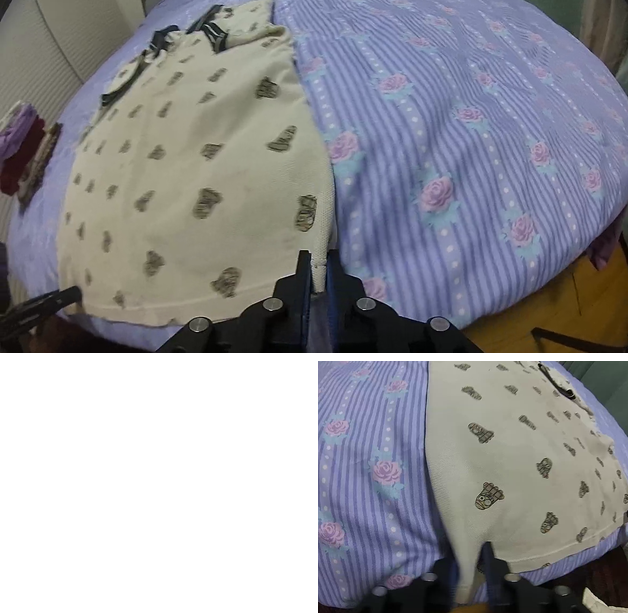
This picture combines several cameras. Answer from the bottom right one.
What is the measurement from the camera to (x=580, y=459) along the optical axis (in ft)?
0.585

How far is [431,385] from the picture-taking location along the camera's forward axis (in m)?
0.136

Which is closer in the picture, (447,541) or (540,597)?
(540,597)

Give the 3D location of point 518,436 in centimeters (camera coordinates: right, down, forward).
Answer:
(4.2, -4.7, 14.4)

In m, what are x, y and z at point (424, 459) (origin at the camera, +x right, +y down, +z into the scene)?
(-0.033, -0.019, 0.111)

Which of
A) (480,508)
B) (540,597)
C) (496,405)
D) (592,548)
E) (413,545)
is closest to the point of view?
(540,597)

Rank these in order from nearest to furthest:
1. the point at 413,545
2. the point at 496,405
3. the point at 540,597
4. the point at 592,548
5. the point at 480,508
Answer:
the point at 540,597 → the point at 413,545 → the point at 480,508 → the point at 496,405 → the point at 592,548

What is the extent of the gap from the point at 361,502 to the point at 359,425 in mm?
66

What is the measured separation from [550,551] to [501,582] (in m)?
0.088

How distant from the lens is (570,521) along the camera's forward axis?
14.8cm

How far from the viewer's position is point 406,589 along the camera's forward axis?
2.50 inches

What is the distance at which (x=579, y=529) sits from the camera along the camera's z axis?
0.505 ft

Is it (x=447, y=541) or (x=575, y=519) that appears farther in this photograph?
(x=575, y=519)

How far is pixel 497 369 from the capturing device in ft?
0.621

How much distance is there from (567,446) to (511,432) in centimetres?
8.8

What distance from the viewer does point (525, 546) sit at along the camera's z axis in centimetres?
12.6

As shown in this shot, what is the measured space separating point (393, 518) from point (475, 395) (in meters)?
0.134

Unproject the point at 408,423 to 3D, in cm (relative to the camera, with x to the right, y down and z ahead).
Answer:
(-5.0, -5.1, 11.7)

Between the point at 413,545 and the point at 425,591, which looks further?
the point at 413,545

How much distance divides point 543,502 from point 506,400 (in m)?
0.115

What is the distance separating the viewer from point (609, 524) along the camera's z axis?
0.187m

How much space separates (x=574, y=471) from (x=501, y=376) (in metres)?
0.150

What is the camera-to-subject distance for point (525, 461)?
13.7 centimetres
